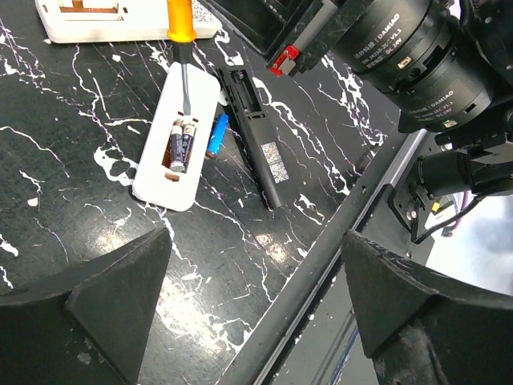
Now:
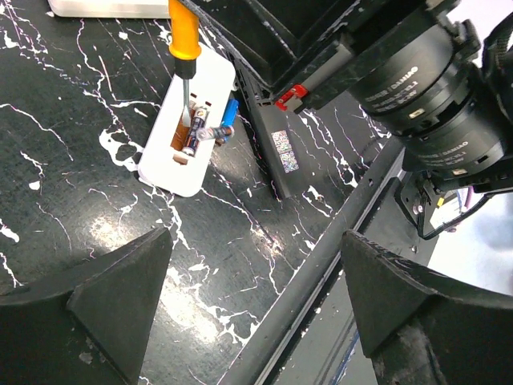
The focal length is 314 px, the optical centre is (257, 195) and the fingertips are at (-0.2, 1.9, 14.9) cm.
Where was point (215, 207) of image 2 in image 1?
[207, 218]
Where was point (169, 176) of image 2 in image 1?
[162, 192]
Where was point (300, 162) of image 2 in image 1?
[291, 172]
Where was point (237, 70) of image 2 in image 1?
[226, 85]
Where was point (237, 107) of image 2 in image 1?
[227, 121]
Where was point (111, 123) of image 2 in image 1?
[106, 140]
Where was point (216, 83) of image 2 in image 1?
[205, 99]
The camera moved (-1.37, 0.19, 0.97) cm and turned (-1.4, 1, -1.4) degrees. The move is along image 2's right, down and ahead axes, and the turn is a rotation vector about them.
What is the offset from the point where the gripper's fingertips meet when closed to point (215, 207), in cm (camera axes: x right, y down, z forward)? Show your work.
Match in image 1: (207, 218)
Lens distortion: small
Without the rotation = (207, 218) rotated by (1.4, -1, 1.4) degrees = (201, 209)
Shift in x = 201 - 215 = -14 px
Pixels from centre = 201 - 257 = -56 px
Depth = (focal length * move right - pixels from centre * move ahead) / shift = (314 * (-1.37) - (-56) * 0.97) / (-14) = (-430.18 - (-54.32)) / (-14) = -375.86 / (-14) = 26.8 cm
Right of the camera = (x - centre x) * depth / focal length = (215 - 257) * 26.8 / 314 = -3.6 cm
Down from the camera = (y - centre y) * depth / focal length = (207 - 195) * 26.8 / 314 = 1.0 cm
Offset = (right, down, depth) - fingertips = (-3.6, 1.0, 26.8) - (-0.2, 1.9, 14.9) = (-3.4, -0.9, 11.9) cm
Would the fingertips close on that exact spot? no
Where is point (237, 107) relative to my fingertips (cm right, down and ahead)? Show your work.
Match in image 1: (227, 121)
Lens distortion: small
Without the rotation = (227, 121) rotated by (1.4, -1, 1.4) degrees = (223, 112)
Shift in x = 223 - 237 = -14 px
Pixels from centre = 223 - 257 = -34 px
Depth = (focal length * move right - pixels from centre * move ahead) / shift = (314 * (-1.37) - (-34) * 0.97) / (-14) = (-430.18 - (-32.98)) / (-14) = -397.2 / (-14) = 28.4 cm
Right of the camera = (x - centre x) * depth / focal length = (237 - 257) * 28.4 / 314 = -1.8 cm
Down from the camera = (y - centre y) * depth / focal length = (107 - 195) * 28.4 / 314 = -8.0 cm
Offset = (right, down, depth) - fingertips = (-1.8, -8.0, 28.4) - (-0.2, 1.9, 14.9) = (-1.6, -9.9, 13.5) cm
Would the fingertips close on that exact spot? no
